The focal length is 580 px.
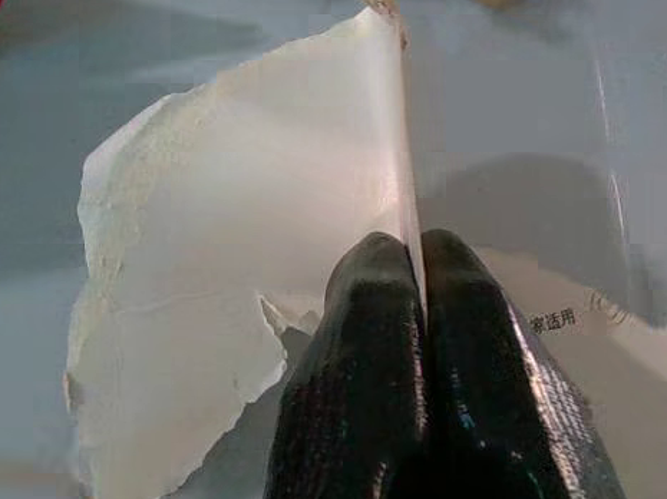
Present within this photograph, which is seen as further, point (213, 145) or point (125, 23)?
point (125, 23)

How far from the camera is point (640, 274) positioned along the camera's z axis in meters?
0.15

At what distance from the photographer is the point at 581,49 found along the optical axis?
225 millimetres

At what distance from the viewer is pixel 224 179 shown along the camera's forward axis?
12.2 cm

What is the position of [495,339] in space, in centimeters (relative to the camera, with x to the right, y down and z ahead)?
(1.8, 1.0, 6.7)

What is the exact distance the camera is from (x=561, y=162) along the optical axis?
180 millimetres

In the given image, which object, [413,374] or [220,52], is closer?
[413,374]

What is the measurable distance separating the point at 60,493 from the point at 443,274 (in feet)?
0.23

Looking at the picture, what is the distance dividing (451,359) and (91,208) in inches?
3.55

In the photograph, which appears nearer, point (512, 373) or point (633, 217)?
point (512, 373)

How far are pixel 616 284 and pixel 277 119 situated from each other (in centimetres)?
9.5

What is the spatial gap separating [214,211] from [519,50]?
15.1 cm

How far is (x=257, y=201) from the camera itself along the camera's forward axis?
12.1cm

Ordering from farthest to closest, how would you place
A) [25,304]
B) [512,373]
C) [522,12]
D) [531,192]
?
[522,12] > [531,192] > [25,304] > [512,373]

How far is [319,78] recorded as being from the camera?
126 mm

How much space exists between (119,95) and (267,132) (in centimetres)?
5.6

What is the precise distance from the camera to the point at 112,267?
0.12 m

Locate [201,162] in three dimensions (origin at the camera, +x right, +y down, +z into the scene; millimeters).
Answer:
(-28, -19, 124)

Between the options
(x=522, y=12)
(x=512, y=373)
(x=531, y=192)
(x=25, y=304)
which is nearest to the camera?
(x=512, y=373)

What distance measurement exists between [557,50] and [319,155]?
0.14m

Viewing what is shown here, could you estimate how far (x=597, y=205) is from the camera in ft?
0.56

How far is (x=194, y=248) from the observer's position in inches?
4.63

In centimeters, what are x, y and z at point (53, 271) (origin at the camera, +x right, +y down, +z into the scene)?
(-5.5, 0.4, 11.7)
